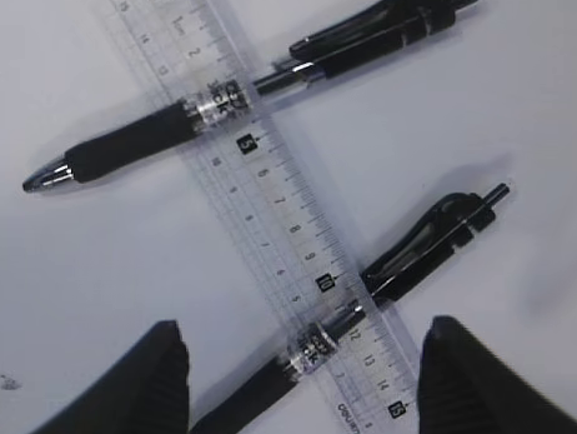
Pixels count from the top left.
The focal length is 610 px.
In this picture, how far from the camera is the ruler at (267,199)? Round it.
approximately 7in

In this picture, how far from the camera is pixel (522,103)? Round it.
approximately 8in

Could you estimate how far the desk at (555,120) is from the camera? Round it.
approximately 8in

